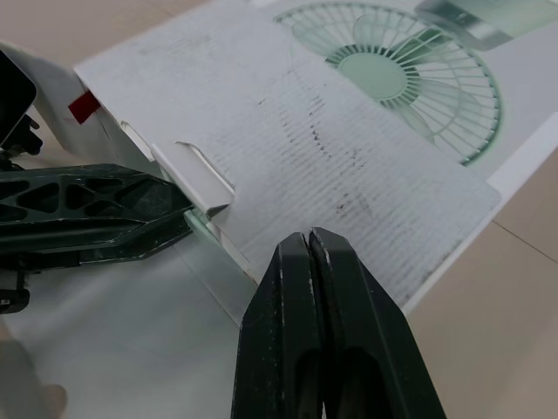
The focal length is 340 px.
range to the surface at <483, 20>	16.3 cm
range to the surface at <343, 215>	10.6 cm
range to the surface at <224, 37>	14.2 cm
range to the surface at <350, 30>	15.3 cm
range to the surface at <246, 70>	13.4 cm
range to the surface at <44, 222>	9.9 cm
